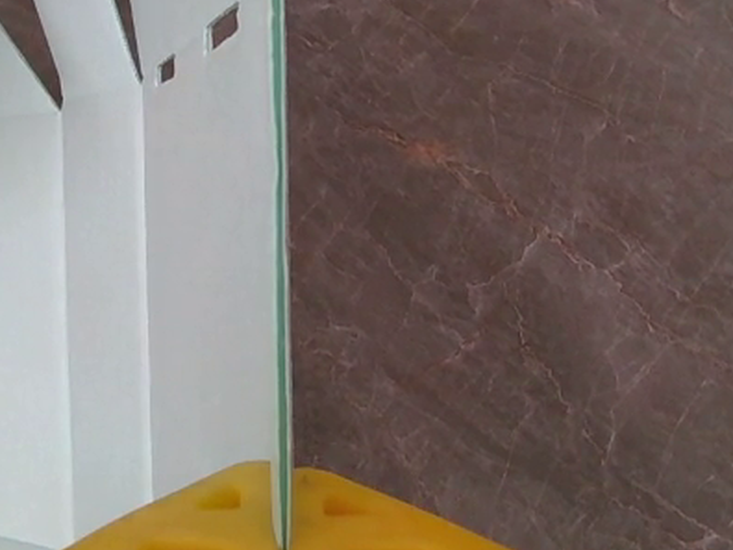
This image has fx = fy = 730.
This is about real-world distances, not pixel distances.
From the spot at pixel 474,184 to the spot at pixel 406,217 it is 3 centimeters.
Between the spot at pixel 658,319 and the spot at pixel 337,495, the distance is 27 centimeters.
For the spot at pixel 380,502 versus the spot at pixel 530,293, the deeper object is the spot at pixel 530,293.
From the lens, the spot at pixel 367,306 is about 31 centimeters away.
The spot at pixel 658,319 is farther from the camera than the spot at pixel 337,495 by 24 centimeters.
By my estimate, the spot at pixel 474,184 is 32 centimeters from the camera.
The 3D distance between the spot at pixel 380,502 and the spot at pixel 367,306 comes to 23 centimeters.
